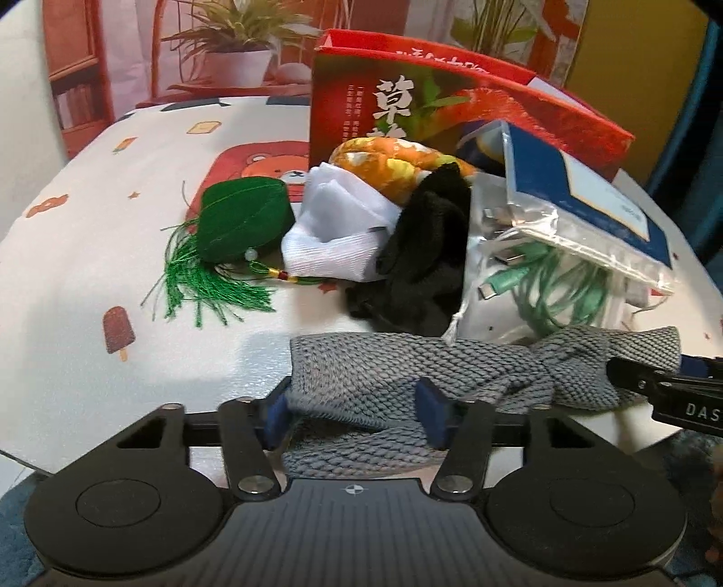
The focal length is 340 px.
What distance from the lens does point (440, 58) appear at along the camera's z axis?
1.171ft

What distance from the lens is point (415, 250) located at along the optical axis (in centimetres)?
17.3

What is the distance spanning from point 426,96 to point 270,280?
17.5 centimetres

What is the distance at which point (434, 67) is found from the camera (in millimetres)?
194

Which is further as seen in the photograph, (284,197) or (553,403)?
(284,197)

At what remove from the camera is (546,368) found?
159mm

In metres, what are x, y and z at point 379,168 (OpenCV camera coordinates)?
(0.011, -0.070, 0.169)

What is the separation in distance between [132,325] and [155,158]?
24.4cm

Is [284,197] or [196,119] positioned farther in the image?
[196,119]

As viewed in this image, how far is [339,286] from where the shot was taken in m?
0.215

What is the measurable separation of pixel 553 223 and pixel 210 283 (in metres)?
0.199

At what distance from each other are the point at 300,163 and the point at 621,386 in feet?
1.102

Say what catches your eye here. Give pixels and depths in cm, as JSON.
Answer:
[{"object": "red box", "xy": [362, 104], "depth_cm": 21.9}, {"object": "grey knitted cloth", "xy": [407, 375], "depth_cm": 14.9}]

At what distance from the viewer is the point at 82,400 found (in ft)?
0.457

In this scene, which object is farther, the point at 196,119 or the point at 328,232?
the point at 196,119

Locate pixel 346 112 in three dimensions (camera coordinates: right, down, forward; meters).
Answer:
(-0.010, -0.140, 0.224)

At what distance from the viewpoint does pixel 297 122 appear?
395 mm

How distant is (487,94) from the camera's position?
20.8 cm
